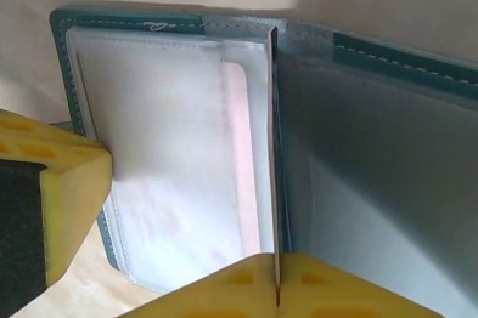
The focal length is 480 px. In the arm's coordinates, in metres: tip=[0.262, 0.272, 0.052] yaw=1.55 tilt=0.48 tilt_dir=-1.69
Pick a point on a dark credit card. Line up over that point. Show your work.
Dark credit card: pixel (273, 153)
Going straight down, the gripper lands at: (344, 185)
Gap right in the picture ≈ -0.018 m
Gap up in the picture ≈ 0.008 m
Picture right, in the arm's axes = (cos(yaw), sin(yaw)) = (cos(1.55), sin(1.55)) = (0.021, 1.000)
Picture up, in the arm's axes = (-sin(yaw), cos(yaw)) = (-1.000, 0.021)
Move = gap right × picture right + gap up × picture up = -0.018 × (0.021, 1.000) + 0.008 × (-1.000, 0.021) = (-0.008, -0.018) m
New position = tip + move = (0.262, 0.272) + (-0.008, -0.018) = (0.254, 0.254) m
Length of the move = √((-0.008)² + (-0.018)²) = 0.01970 m
Lined up before moving (within 0.02 m)? 0.01970 < 0.02, so yes
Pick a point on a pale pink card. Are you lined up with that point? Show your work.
Pale pink card: pixel (240, 153)
Going straight down, the gripper lands at: (344, 185)
Gap right in the picture ≈ -0.029 m
Gap up in the picture ≈ 0.004 m
Picture right, in the arm's axes = (cos(yaw), sin(yaw)) = (cos(1.55), sin(1.55)) = (0.021, 1.000)
Picture up, in the arm's axes = (-sin(yaw), cos(yaw)) = (-1.000, 0.021)
Move = gap right × picture right + gap up × picture up = -0.029 × (0.021, 1.000) + 0.004 × (-1.000, 0.021) = (-0.005, -0.029) m
New position = tip + move = (0.262, 0.272) + (-0.005, -0.029) = (0.257, 0.243) m
Length of the move = √((-0.005)² + (-0.029)²) = 0.029 m
Lined up (within 0.02 m)? 0.029 ≥ 0.02, so no
